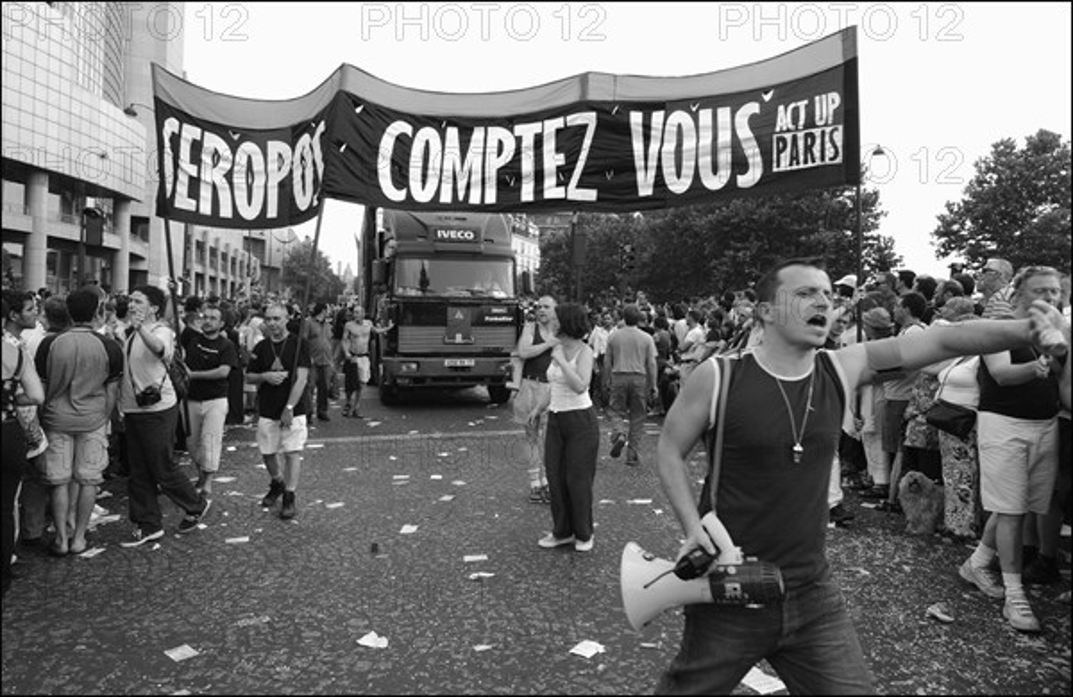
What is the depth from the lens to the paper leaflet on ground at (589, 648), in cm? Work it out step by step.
Edge pixels: (573, 646), (604, 652)
Actual span across the line of sight ~ 17.2 cm
Span in the image = sqrt((604 - 573)**2 + (652 - 646)**2) = 32 px
Focal length ~ 730 px
Depth = focal length * actual span / span in the image = 730 * 17.2 / 32 = 392.4 cm
